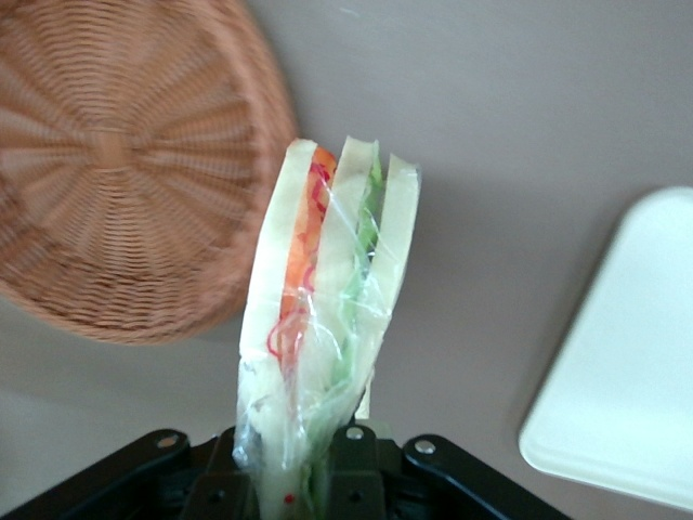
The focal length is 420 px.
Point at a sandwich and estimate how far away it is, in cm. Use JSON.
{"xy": [325, 325], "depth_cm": 14.0}
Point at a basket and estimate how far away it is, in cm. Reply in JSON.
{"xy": [119, 163], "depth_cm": 31.9}
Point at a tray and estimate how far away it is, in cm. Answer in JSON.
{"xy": [628, 380], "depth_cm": 35.0}
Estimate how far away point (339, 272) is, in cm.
14.8
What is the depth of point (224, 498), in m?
0.085
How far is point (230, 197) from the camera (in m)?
0.321
